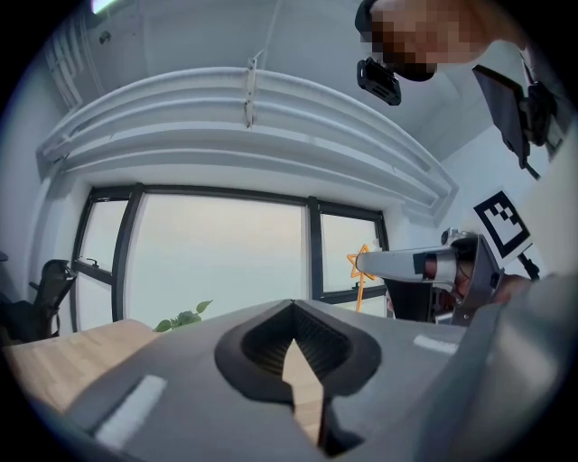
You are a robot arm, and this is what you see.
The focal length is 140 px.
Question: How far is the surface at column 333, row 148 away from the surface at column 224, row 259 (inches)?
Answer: 45.7 in

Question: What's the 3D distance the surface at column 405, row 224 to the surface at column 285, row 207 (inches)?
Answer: 47.3 in

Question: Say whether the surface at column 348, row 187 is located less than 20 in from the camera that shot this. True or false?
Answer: false

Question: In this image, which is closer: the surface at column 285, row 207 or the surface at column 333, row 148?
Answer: the surface at column 333, row 148

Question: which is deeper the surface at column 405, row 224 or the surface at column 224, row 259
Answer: the surface at column 405, row 224

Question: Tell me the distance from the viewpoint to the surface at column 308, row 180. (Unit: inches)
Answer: 37.5 in

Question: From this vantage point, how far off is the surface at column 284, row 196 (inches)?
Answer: 44.9 in

